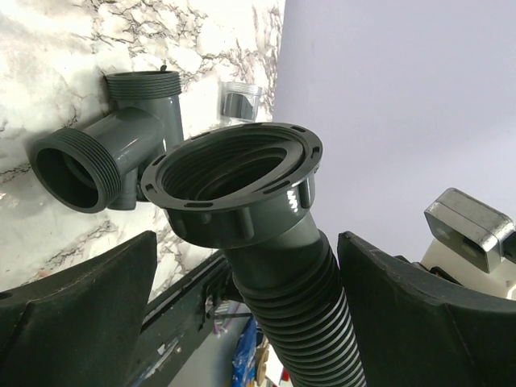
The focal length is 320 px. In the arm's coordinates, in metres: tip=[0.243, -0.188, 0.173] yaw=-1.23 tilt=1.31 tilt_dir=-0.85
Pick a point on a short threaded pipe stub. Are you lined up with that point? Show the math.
Short threaded pipe stub: at (95, 181)
Spot straight below the gripper: (246, 237)
Error right in the image ≈ 0.026 m, after correcting for the viewing angle (in raw pixels, the point is left of the landing spot)
Error up in the image ≈ 0.004 m
Image right, in the arm's axes = (cos(yaw), sin(yaw)) = (cos(-1.23), sin(-1.23)) = (0.334, -0.942)
Image up, in the arm's axes = (-sin(yaw), cos(yaw)) = (0.942, 0.334)
Move = error right × image right + error up × image up = 0.026 × (0.334, -0.942) + 0.004 × (0.942, 0.334) = (0.012, -0.023) m
Target = tip + move = (0.243, -0.188) + (0.012, -0.023) = (0.255, -0.211) m
Length of the move = √(0.012² + (-0.023)²) = 0.026 m
Lined up (within 0.02 m)? 0.026 ≥ 0.02, so no
